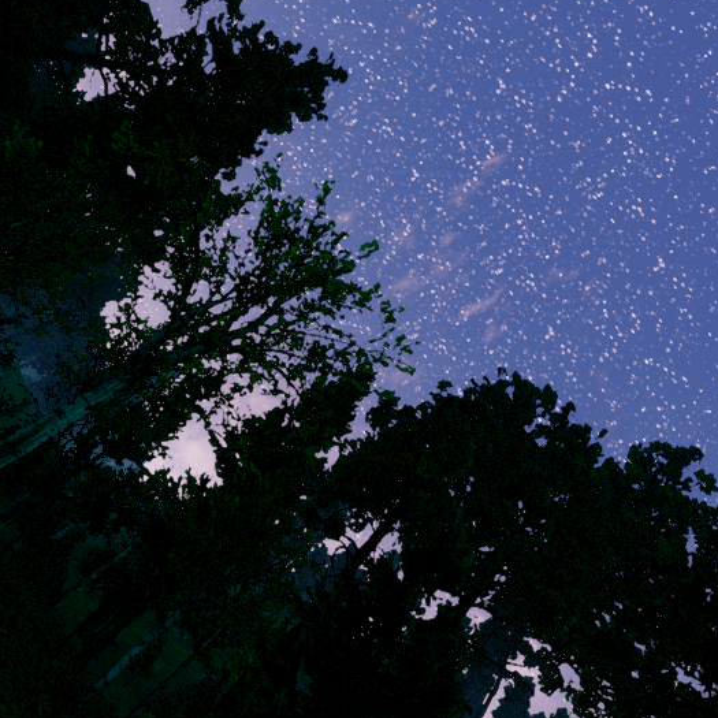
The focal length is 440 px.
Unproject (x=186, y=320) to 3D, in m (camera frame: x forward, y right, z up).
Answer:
(21.74, -8.72, 1.98)

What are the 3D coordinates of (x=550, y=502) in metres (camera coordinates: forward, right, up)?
(38.73, 16.31, -12.15)

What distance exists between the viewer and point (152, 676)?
1807 inches

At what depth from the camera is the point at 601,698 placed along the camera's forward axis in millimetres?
38072

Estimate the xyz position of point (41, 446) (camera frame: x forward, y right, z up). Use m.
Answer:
(40.91, -29.80, -8.07)

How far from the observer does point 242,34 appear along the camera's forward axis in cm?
3217

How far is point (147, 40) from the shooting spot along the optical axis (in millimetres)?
34065

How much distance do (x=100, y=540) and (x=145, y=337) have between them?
54.4 meters

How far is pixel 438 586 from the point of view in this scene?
17213 millimetres

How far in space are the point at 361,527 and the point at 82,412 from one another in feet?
46.8

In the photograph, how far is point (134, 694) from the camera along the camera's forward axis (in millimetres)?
41088

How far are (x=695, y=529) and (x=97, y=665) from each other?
58.2 m

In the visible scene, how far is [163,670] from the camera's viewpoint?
48080mm

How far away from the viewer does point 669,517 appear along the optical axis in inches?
1978

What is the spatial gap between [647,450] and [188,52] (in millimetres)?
68362

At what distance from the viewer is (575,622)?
27.8 m
